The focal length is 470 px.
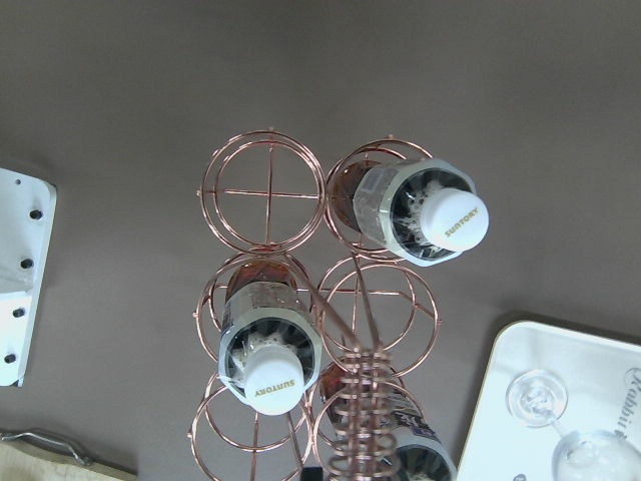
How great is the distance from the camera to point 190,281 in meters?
0.541

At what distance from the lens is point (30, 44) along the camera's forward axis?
50.8 centimetres

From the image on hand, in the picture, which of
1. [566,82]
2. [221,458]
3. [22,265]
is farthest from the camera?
[221,458]

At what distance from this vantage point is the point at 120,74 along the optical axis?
510 millimetres

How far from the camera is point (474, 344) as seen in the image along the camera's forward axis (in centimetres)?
53.7

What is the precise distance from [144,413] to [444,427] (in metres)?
0.362

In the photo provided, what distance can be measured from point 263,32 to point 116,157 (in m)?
0.214

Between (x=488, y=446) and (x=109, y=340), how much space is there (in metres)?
0.467

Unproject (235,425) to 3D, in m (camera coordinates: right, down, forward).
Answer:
(-0.103, 0.221, 0.566)

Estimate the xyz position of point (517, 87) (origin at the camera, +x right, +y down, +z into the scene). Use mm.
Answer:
(207, -165, 492)

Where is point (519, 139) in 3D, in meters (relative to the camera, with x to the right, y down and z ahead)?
(0.213, -0.111, 0.500)

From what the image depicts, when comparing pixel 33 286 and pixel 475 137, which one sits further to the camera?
pixel 33 286

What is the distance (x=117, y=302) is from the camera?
1.798 feet

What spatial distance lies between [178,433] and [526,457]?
418 mm

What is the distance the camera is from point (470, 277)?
1.724 ft

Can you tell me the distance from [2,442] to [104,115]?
43.0 cm

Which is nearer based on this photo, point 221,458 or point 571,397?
point 571,397

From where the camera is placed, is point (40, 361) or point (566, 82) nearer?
point (566, 82)

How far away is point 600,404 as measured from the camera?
53.8 centimetres

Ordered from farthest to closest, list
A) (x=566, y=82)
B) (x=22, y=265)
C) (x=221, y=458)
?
(x=221, y=458)
(x=22, y=265)
(x=566, y=82)

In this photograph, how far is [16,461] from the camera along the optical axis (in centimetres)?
58.0

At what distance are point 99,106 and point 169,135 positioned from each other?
3.30 inches

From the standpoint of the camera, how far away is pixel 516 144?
50.1 cm
